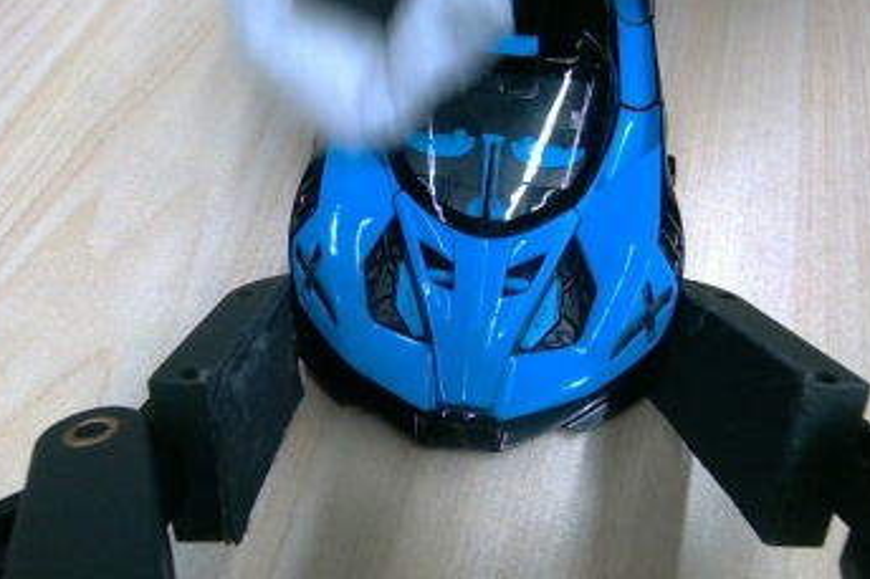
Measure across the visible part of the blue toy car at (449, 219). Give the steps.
Actual size ≈ 5.8 cm
Endpoints: (292, 241), (671, 190)
Size in the image = √((671 − 292)² + (241 − 190)²) = 382 px
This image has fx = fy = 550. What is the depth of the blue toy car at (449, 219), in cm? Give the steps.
Depth = focal length × actual size ÷ size in the image = 550 × 5.8 ÷ 382 = 8.4 cm
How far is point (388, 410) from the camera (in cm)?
8.2
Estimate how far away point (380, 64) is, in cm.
9.0
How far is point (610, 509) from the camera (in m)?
0.097
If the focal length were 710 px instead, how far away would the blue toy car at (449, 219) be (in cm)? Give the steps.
Depth = focal length × actual size ÷ size in the image = 710 × 5.8 ÷ 382 = 10.8 cm
